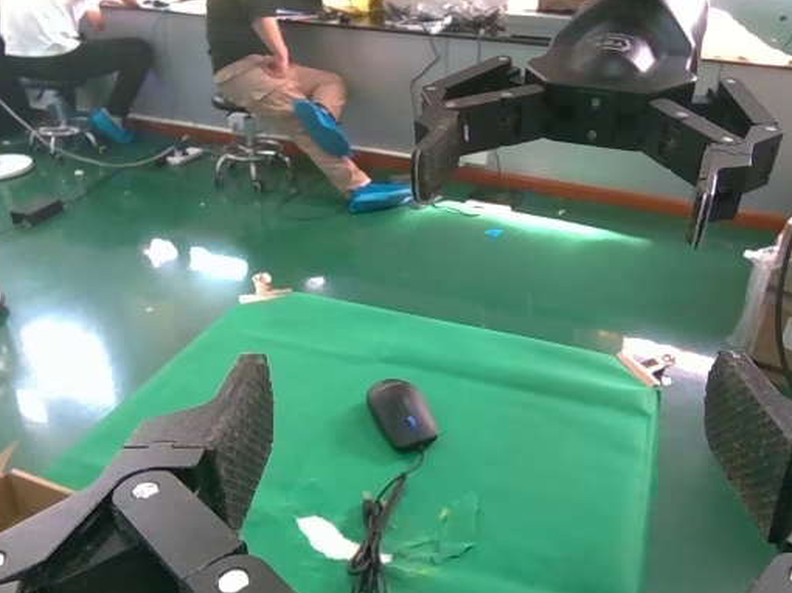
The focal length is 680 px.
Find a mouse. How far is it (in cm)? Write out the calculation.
Pixel: (402, 413)
Edges: (377, 427), (426, 403)
Span in pixels = √((426 − 377)² + (427 − 403)²) = 55 px
Actual span ≈ 5.9 cm
Depth = focal length × actual span / span in pixels = 680 × 5.9 / 55 = 72.9 cm
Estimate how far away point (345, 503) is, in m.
0.651
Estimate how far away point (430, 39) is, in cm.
289.6
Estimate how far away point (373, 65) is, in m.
3.058
